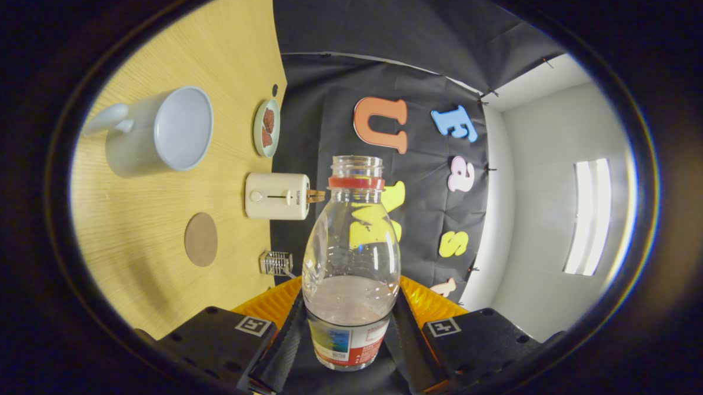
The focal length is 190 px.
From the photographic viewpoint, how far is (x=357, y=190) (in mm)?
101

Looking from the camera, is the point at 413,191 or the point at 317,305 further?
the point at 413,191

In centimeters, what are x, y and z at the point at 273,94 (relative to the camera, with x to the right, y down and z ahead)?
(-28.0, -42.9, 56.5)

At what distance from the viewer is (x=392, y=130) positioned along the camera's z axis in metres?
0.913

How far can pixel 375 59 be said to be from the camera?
0.813 m

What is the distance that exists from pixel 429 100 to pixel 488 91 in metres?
0.647

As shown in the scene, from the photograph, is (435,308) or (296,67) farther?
(296,67)

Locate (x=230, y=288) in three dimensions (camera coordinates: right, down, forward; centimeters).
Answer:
(-25.7, 22.1, 30.6)

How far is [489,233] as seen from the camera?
50.88 inches

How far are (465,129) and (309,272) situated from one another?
139.9cm

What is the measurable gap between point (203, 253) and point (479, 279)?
6.446 feet

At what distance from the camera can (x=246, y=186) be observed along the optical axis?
16.87 inches

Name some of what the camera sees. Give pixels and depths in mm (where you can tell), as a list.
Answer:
- cream toaster (277, 196): 441 mm
- clear plastic bottle (351, 241)
- small plate (266, 127): 526 mm
- round brown coaster (200, 239): 233 mm
- white cup (163, 130)
- wooden table (145, 230)

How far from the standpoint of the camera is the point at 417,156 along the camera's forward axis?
97.4 cm

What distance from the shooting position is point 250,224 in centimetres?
47.6

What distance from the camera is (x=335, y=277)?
9.3 centimetres

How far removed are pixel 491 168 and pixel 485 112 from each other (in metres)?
0.569

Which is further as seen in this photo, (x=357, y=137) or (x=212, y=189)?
(x=357, y=137)
